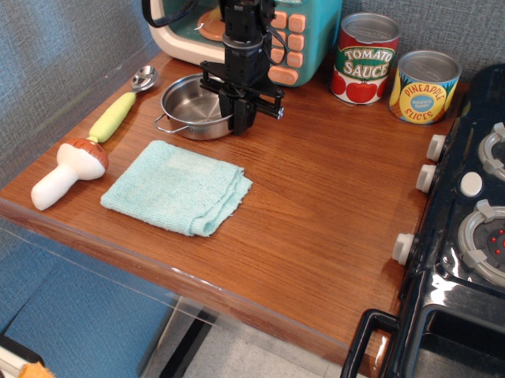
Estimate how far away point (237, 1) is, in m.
0.444
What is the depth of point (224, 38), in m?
0.462
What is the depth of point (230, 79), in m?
0.493
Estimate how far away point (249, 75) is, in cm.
48.2
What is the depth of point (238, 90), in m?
0.512
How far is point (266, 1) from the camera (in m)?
0.443
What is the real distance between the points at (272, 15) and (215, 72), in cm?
8.3
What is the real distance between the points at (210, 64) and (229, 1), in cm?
8.4
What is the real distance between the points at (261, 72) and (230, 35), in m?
0.060
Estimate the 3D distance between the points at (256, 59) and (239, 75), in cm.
2.3
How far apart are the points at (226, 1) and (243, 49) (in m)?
0.048
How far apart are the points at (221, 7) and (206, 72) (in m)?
0.086
